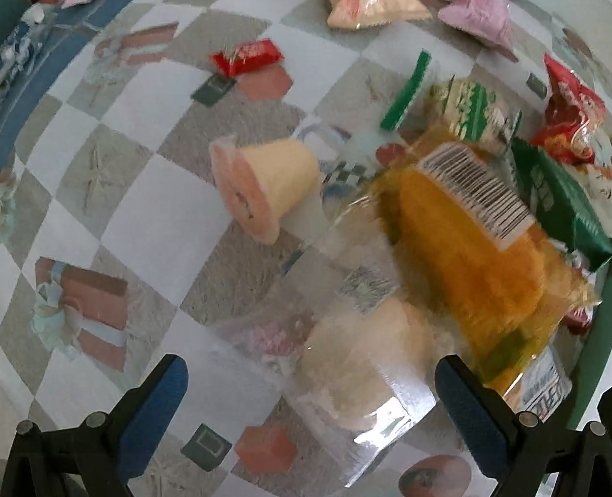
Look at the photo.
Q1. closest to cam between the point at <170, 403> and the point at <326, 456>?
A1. point at <170, 403>

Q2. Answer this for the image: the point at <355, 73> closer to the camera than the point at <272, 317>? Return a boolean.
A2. false

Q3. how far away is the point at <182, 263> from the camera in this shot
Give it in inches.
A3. 5.4

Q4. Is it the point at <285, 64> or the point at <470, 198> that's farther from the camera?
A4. point at <285, 64>

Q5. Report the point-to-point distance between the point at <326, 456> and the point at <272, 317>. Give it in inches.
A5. 3.0

